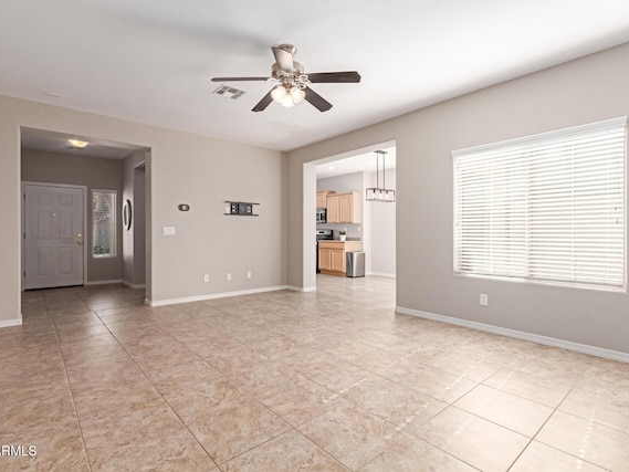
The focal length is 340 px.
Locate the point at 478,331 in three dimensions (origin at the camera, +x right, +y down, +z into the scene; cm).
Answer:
(190, 111, 398)

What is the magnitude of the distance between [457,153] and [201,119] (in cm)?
361

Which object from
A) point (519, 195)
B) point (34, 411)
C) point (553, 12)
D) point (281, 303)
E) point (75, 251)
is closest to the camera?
point (34, 411)

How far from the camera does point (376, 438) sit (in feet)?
6.28

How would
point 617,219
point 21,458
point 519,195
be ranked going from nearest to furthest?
point 21,458 → point 617,219 → point 519,195

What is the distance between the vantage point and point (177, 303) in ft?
18.1

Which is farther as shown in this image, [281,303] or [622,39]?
[281,303]

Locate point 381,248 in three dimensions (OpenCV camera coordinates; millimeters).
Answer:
(1868, 340, 9461)

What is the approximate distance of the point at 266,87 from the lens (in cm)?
392

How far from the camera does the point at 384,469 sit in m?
1.66

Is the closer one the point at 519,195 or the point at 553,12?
the point at 553,12

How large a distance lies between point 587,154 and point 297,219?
4.64m

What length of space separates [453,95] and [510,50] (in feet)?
3.30

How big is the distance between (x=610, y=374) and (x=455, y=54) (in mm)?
3046

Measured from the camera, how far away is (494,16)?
8.64 feet

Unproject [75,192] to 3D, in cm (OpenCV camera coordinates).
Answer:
(-523, -94, 741)

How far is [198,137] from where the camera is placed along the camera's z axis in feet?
19.1

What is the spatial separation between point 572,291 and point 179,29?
4.30 m

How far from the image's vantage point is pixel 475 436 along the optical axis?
6.38 ft

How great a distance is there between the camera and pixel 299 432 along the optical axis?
6.45ft

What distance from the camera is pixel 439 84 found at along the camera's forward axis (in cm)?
383

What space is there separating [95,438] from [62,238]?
6.92 m

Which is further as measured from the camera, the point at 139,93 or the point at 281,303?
the point at 281,303
